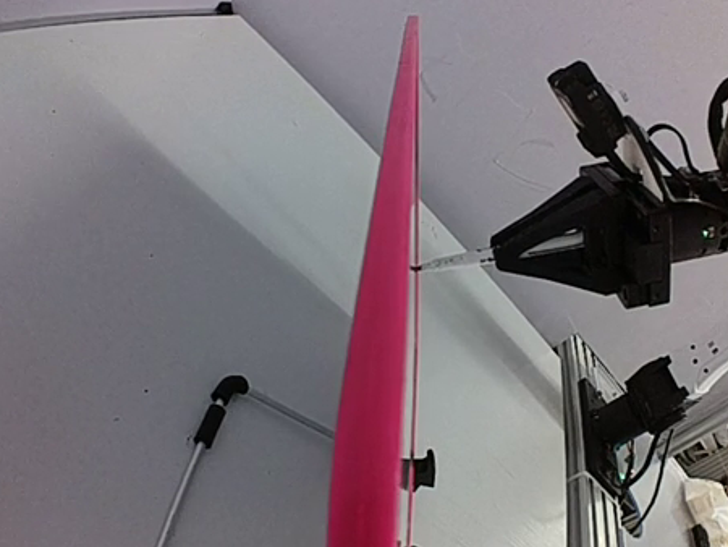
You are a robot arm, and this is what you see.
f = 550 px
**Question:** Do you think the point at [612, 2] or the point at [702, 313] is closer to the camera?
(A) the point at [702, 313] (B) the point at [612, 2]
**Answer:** B

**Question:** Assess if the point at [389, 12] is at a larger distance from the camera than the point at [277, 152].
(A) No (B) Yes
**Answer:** B

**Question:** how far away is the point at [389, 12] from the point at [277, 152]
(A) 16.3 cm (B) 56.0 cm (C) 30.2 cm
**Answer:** C

